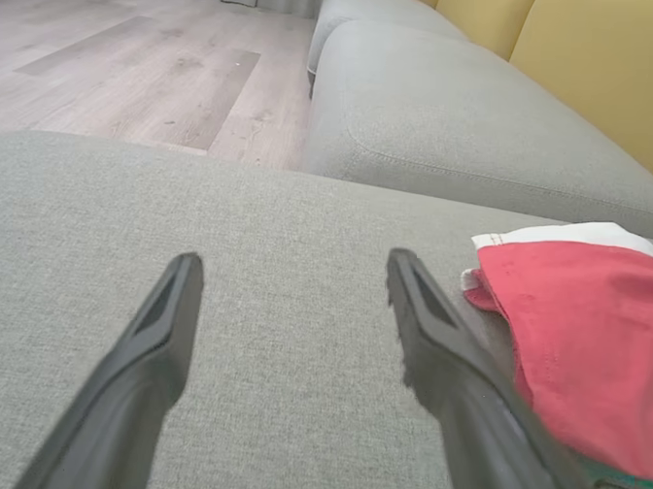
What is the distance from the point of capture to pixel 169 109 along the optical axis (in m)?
1.489

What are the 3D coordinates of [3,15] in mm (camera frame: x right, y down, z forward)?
(-1481, -1056, 2002)

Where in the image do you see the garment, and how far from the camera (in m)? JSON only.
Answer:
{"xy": [603, 349], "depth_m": 0.249}

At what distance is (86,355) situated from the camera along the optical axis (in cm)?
23.3

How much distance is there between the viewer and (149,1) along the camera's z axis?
291.6 cm

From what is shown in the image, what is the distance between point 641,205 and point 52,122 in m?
1.358

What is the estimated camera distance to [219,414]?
0.224 m

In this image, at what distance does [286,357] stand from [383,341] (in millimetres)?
60

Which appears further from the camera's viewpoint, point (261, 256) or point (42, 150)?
point (42, 150)

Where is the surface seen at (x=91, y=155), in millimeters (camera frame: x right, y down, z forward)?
(-215, -82, 418)

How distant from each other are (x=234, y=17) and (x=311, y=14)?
769mm

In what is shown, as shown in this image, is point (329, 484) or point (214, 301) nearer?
point (329, 484)

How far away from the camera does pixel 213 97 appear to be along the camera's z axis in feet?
5.473

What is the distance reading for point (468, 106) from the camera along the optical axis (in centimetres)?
84.2

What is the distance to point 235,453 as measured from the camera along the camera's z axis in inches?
8.34

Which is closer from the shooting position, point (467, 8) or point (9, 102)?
point (9, 102)

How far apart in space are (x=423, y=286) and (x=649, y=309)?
0.249 meters

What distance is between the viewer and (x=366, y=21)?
151.2 centimetres
